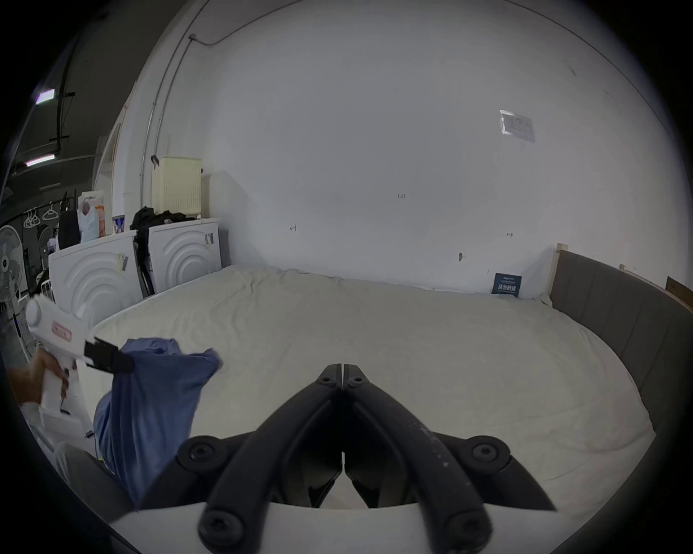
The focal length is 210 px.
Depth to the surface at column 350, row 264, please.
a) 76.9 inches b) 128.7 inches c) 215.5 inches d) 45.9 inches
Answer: d) 45.9 inches
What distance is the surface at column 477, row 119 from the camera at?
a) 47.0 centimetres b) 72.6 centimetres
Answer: b) 72.6 centimetres
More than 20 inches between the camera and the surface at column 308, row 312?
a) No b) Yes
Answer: b) Yes
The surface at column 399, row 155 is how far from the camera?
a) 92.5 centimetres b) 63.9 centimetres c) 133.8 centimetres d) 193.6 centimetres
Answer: a) 92.5 centimetres
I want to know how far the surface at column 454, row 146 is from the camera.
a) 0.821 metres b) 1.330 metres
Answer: a) 0.821 metres
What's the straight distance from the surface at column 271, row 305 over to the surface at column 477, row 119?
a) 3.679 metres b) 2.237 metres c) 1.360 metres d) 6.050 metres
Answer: c) 1.360 metres
